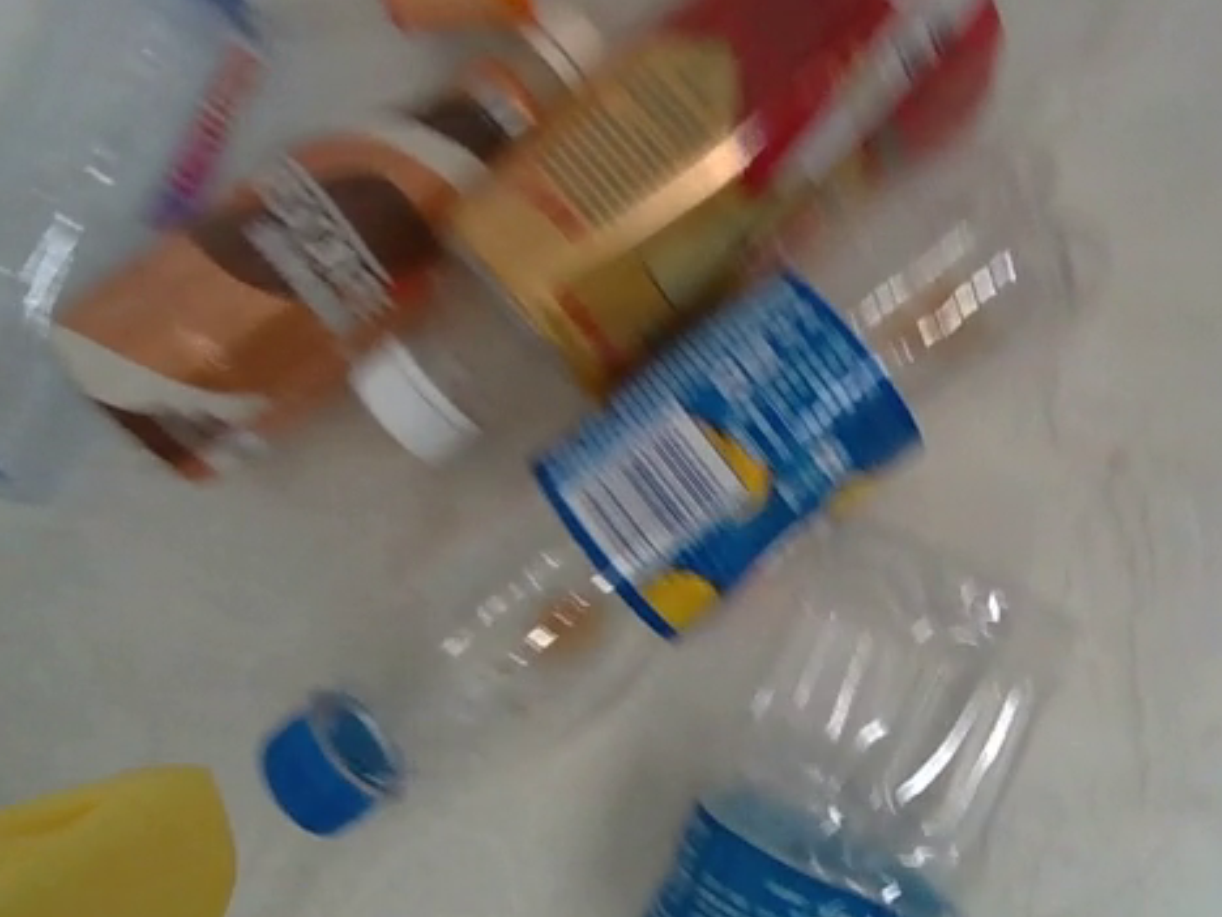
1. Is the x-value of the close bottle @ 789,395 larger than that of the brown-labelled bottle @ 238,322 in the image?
yes
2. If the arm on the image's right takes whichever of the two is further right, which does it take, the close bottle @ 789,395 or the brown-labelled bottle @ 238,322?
the close bottle
